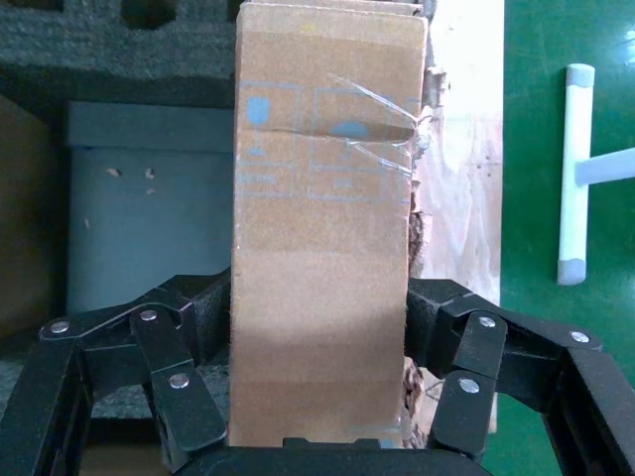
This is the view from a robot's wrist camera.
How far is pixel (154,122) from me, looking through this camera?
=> 38.6 cm
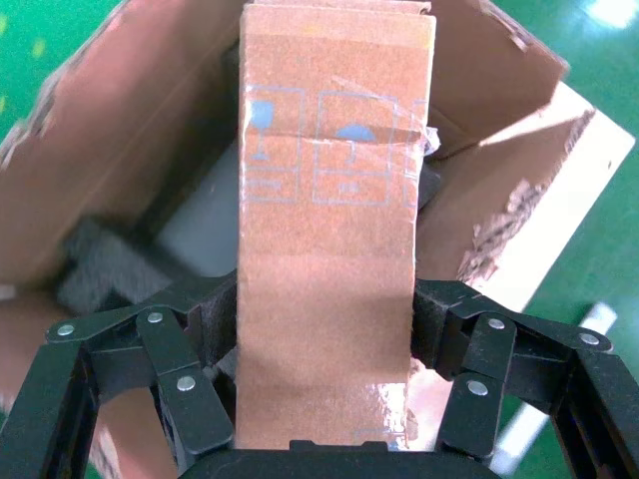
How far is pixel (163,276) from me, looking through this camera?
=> 38.0 cm
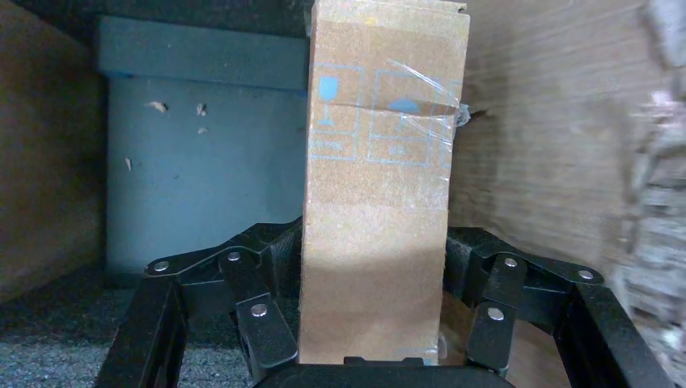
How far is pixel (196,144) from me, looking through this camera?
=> 28.8 cm
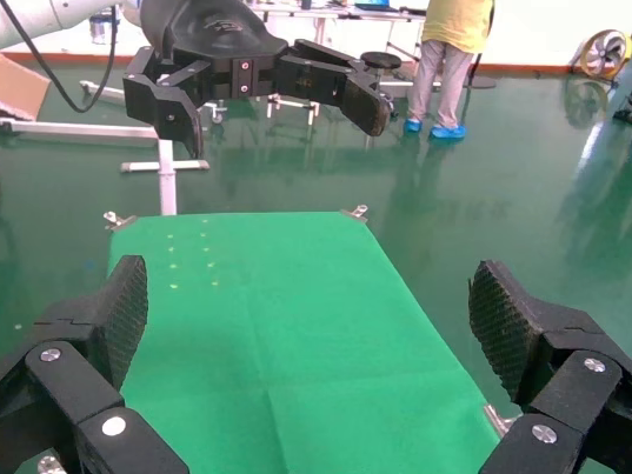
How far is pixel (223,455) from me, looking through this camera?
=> 60.7 cm
